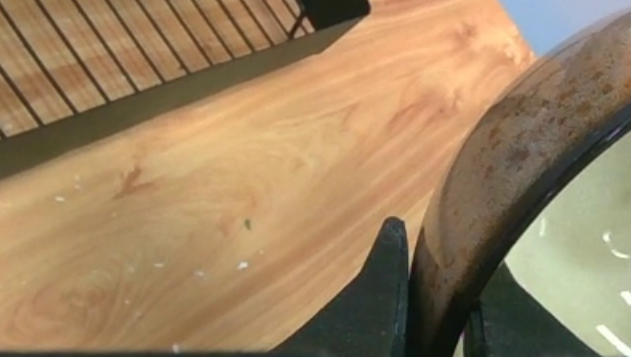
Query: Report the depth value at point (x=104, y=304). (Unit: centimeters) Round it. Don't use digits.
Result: Thirty-three centimetres
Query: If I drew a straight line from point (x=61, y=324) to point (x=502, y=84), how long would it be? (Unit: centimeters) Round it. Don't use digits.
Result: Forty-seven centimetres
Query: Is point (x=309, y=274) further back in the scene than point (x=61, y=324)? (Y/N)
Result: Y
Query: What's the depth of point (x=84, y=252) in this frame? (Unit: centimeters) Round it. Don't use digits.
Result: Thirty-four centimetres
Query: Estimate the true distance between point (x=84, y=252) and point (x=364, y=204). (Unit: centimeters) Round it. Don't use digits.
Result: Nineteen centimetres
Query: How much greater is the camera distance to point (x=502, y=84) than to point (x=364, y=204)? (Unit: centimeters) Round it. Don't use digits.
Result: Nineteen centimetres
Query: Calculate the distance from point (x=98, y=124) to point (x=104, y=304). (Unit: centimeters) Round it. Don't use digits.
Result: Eight centimetres
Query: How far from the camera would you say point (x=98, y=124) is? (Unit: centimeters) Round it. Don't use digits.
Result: Thirty-three centimetres
